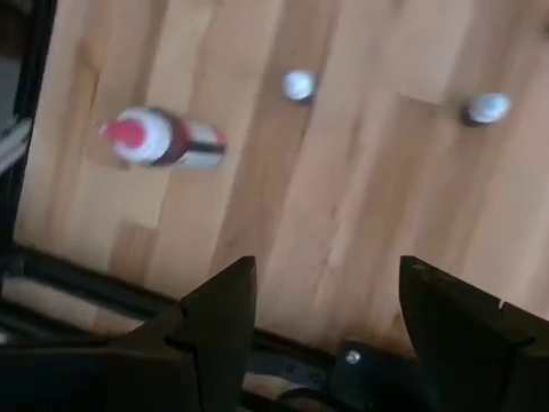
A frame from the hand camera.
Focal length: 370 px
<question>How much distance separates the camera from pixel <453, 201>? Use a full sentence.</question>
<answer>The distance from the camera to pixel <453, 201> comes out to 10.4 inches.</answer>
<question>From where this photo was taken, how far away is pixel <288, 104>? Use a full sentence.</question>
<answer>The image puts pixel <288, 104> at a depth of 11.1 inches.</answer>
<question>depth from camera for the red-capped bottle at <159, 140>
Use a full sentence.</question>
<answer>The camera is separated from the red-capped bottle at <159, 140> by 8.1 inches.</answer>
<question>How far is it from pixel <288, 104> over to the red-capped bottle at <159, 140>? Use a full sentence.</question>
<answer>The straight-line distance between pixel <288, 104> and the red-capped bottle at <159, 140> is 4.4 inches.</answer>
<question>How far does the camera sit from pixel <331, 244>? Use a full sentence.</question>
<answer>From the lens, pixel <331, 244> is about 11.2 inches away.</answer>
